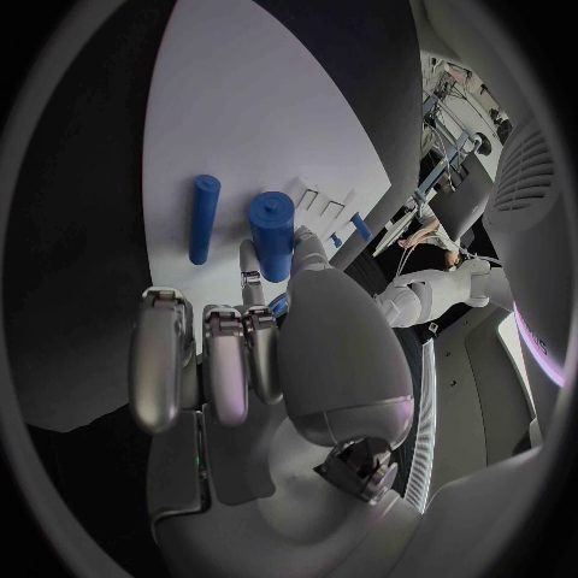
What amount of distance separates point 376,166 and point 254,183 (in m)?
0.19

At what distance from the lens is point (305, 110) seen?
0.257 feet

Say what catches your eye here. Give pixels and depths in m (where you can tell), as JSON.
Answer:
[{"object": "thinner blue rod", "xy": [201, 216], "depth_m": 0.078}, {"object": "thick blue cylinder", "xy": [273, 233]}, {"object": "board", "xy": [254, 86]}]

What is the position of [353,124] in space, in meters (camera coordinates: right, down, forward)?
(0.060, -0.114, 0.106)

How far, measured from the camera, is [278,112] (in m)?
0.07

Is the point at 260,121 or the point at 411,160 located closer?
the point at 260,121

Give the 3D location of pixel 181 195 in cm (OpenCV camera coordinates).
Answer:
(-5.8, -4.2, 7.5)

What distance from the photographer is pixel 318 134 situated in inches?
3.89

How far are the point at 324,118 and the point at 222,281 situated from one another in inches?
5.99

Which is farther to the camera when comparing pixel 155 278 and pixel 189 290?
pixel 189 290

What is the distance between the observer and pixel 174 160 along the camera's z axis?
0.06 m

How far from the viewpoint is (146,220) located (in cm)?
6.9

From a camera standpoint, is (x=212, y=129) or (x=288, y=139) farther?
(x=288, y=139)

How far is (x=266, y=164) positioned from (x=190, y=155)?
0.05 m

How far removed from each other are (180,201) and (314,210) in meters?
0.12

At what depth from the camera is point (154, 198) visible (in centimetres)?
6.4

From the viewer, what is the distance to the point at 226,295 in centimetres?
19.2

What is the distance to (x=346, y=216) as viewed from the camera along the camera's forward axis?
0.758 feet
